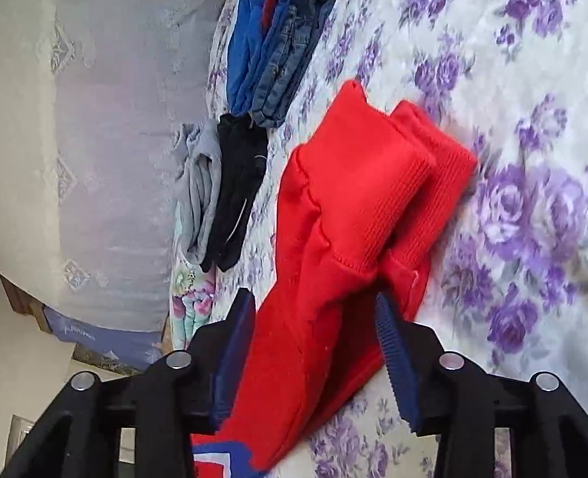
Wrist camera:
the spot at (74, 349) camera range: 182.6 centimetres.
the spot at (252, 47) camera depth: 41.6 centimetres.
the spot at (124, 324) vs the spot at (252, 78) farther: The spot at (124, 324).
the spot at (388, 423) distance to camera: 14.1 centimetres.
